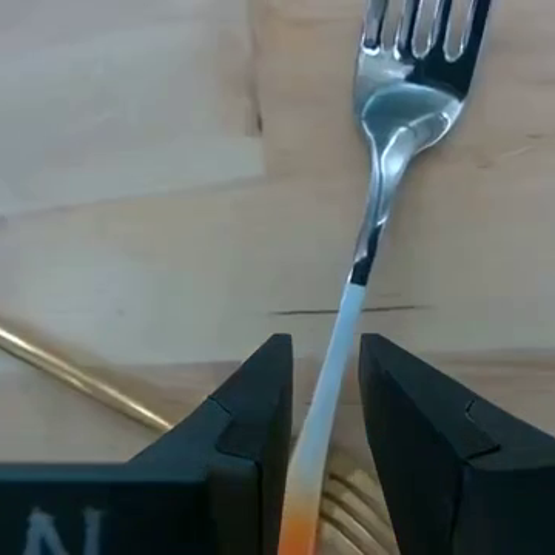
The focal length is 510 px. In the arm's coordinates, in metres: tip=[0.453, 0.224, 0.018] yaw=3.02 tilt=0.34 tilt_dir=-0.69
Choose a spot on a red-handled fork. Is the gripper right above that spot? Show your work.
Red-handled fork: at (372, 216)
Where the gripper would land: (349, 343)
Offset right in the picture: about 0.004 m
Offset up in the picture: about 0.031 m
Picture right, in the arm's axes = (cos(yaw), sin(yaw)) = (cos(3.02), sin(3.02)) = (-0.993, 0.121)
Picture up, in the arm's axes = (-sin(yaw), cos(yaw)) = (-0.121, -0.993)
Move = offset right * picture right + offset up * picture up = 0.004 * (-0.993, 0.121) + 0.031 * (-0.121, -0.993) = (-0.008, -0.030) m
New position = tip + move = (0.453, 0.224) + (-0.008, -0.030) = (0.445, 0.194) m
Distance to move = sqrt((-0.008)^2 + (-0.030)^2) = 0.031 m
Lined up (within 0.02 m)? 0.031 >= 0.02, so no
